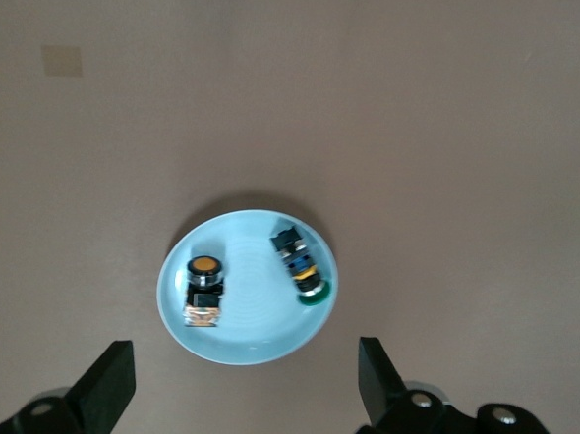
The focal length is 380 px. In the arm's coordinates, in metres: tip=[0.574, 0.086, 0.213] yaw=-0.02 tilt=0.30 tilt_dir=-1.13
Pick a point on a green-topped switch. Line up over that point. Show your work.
Green-topped switch: pixel (299, 266)
Where the gripper would land: (229, 188)
Offset right in the picture ~ 0.061 m
Offset up in the picture ~ -0.073 m
Picture right, in the arm's axes = (cos(yaw), sin(yaw)) = (cos(-0.02), sin(-0.02)) = (1.000, -0.020)
Picture up, in the arm's axes = (-sin(yaw), cos(yaw)) = (0.020, 1.000)
Move = offset right * picture right + offset up * picture up = 0.061 * (1.000, -0.020) + (-0.073) * (0.020, 1.000) = (0.060, -0.074) m
New position = tip + move = (0.574, 0.086) + (0.060, -0.074) = (0.634, 0.012) m
Length of the move = sqrt(0.060**2 + (-0.074)**2) = 0.095 m
Lined up before moving (within 0.02 m)? 0.095 >= 0.02, so no
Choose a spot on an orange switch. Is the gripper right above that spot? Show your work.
Orange switch: pixel (203, 290)
Where the gripper would land: (229, 188)
Offset right in the picture ~ -0.031 m
Offset up in the picture ~ -0.094 m
Picture right, in the arm's axes = (cos(yaw), sin(yaw)) = (cos(-0.02), sin(-0.02)) = (1.000, -0.020)
Picture up, in the arm's axes = (-sin(yaw), cos(yaw)) = (0.020, 1.000)
Move = offset right * picture right + offset up * picture up = -0.031 * (1.000, -0.020) + (-0.094) * (0.020, 1.000) = (-0.033, -0.093) m
New position = tip + move = (0.574, 0.086) + (-0.033, -0.093) = (0.541, -0.007) m
Length of the move = sqrt((-0.033)**2 + (-0.093)**2) = 0.099 m
Lined up (within 0.02 m)? 0.099 >= 0.02, so no
